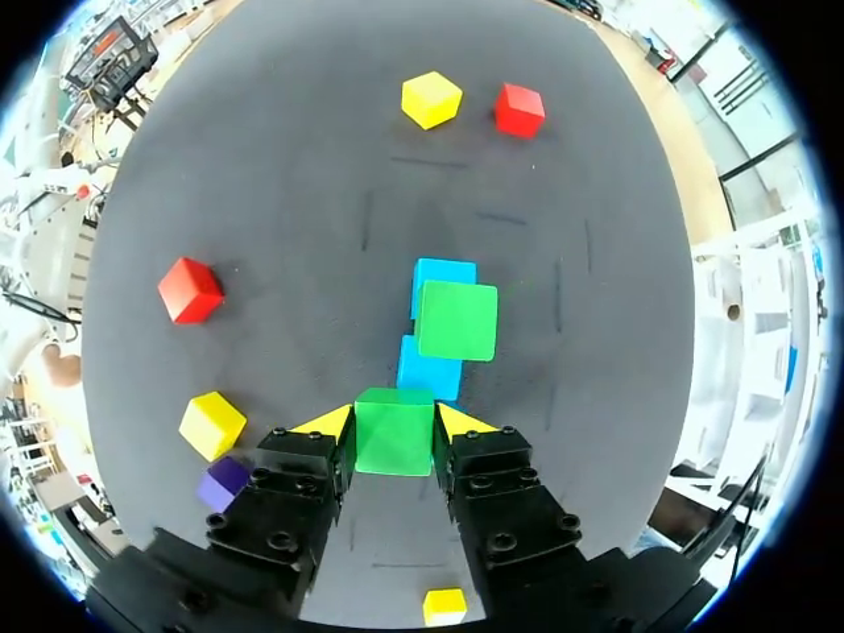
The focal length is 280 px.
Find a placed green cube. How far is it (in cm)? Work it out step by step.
Pixel: (458, 322)
Edges: (418, 317), (498, 324)
Size in pixels = √((498 - 418)² + (324 - 317)²) = 80 px
Actual size ≈ 3.1 cm
Distance = focal length · actual size / size in pixels = 280 · 3.1 / 80 = 10.8 cm
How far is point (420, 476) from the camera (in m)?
0.150
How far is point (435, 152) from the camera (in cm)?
17.1
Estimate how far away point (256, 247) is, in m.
0.162
